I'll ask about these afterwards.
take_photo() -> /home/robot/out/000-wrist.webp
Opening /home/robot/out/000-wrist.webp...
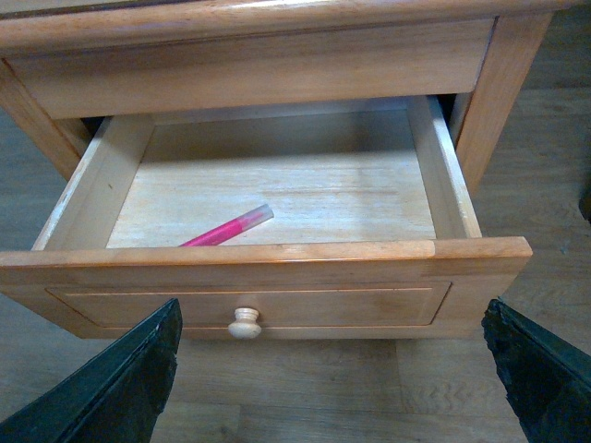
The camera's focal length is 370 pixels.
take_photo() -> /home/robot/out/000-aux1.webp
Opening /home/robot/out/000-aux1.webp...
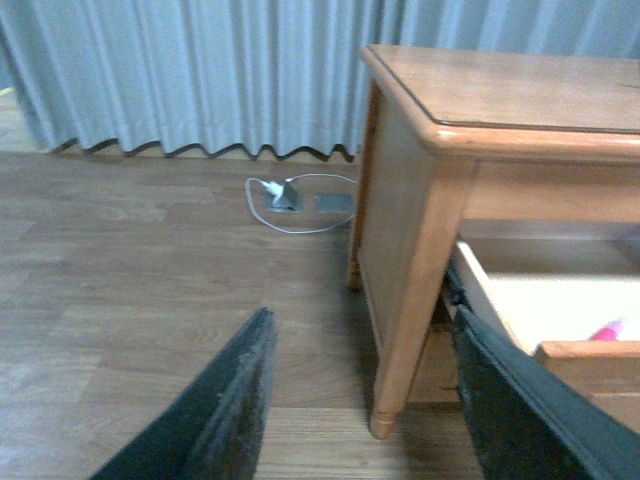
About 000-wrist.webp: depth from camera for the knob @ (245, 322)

0.269 m

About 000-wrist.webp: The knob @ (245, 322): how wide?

0.019 m

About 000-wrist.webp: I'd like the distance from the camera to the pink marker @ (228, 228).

0.363 m

